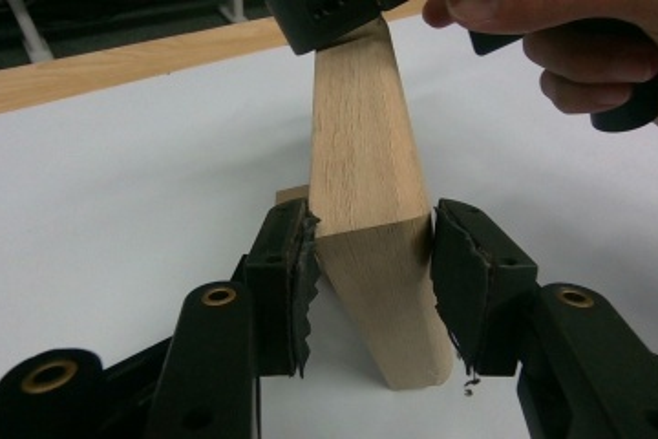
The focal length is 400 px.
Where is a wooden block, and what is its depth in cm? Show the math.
Position in the image: (370, 205)
Edge pixels: (319, 216), (426, 199)
Size in the image = √((426 − 319)² + (216 − 199)²) = 108 px
Physical size ≈ 2.5 cm
Depth = focal length × physical size ÷ size in the image = 400 × 2.5 ÷ 108 = 9.3 cm
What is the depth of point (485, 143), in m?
0.318
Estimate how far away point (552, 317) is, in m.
0.065
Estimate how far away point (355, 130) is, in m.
0.113
